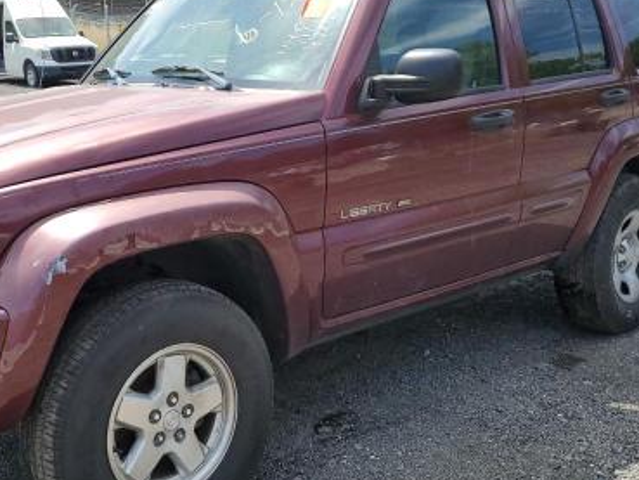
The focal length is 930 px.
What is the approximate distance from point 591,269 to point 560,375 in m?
0.59

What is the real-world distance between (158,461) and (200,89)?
4.78 ft

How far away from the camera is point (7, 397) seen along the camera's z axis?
8.51 ft

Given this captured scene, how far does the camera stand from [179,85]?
374cm

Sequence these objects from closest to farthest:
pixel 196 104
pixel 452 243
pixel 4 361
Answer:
pixel 4 361 → pixel 196 104 → pixel 452 243

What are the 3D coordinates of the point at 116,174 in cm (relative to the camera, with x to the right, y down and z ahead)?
(-63, -21, 285)

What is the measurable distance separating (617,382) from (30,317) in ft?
9.70

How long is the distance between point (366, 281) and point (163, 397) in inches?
39.6

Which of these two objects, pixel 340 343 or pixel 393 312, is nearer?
pixel 393 312

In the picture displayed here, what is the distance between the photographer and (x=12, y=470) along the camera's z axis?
351 centimetres

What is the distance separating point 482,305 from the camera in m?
5.61

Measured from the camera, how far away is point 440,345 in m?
4.94

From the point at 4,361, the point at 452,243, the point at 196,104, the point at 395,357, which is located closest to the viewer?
the point at 4,361

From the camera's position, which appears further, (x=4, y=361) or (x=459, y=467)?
(x=459, y=467)

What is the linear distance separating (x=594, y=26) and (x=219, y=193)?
8.46ft

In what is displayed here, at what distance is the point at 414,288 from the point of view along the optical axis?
383cm

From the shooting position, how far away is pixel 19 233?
2.65 metres

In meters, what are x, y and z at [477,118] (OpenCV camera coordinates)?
(0.65, -0.51, 3.96)

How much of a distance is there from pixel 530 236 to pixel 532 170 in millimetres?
311

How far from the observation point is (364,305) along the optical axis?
3.63m

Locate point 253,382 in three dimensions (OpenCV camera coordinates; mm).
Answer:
(-223, 481, 3128)

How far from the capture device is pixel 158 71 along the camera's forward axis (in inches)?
156

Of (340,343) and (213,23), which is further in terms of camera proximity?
(340,343)
